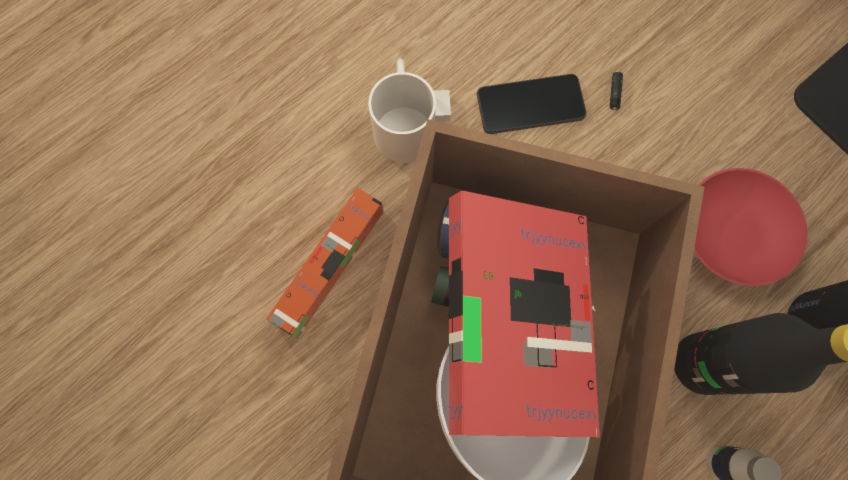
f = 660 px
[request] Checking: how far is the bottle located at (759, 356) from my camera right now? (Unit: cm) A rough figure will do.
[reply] Somewhere near 62 cm.
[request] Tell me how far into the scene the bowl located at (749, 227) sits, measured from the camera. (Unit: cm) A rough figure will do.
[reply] The camera is 86 cm from the bowl located at (749, 227).
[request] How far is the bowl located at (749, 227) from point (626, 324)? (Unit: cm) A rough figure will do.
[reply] 22 cm or so.
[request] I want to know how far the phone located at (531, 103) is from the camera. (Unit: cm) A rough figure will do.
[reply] Somewhere near 89 cm.
